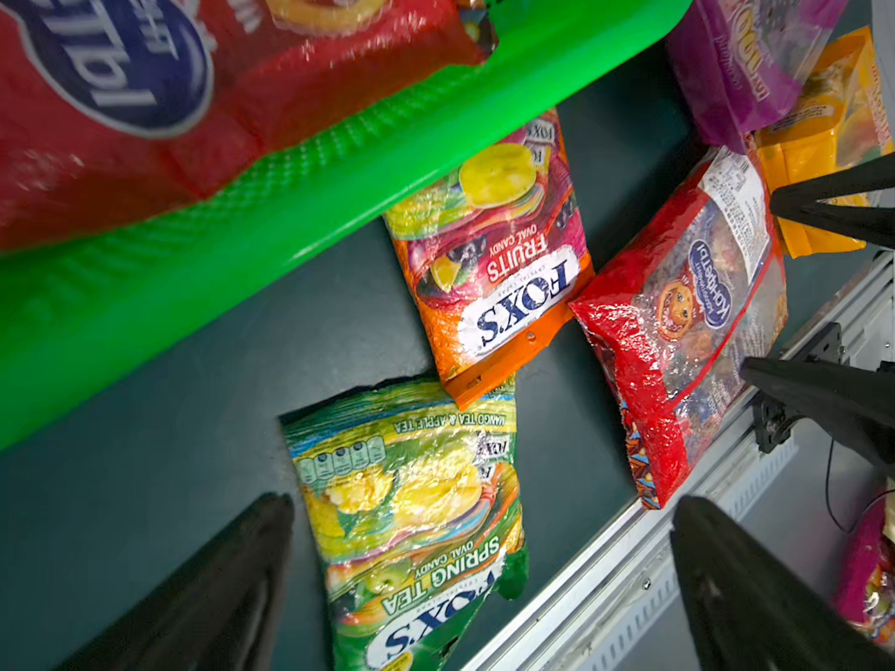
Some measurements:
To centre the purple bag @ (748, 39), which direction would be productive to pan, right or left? Right.
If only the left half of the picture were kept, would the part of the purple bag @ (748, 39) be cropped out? Yes.
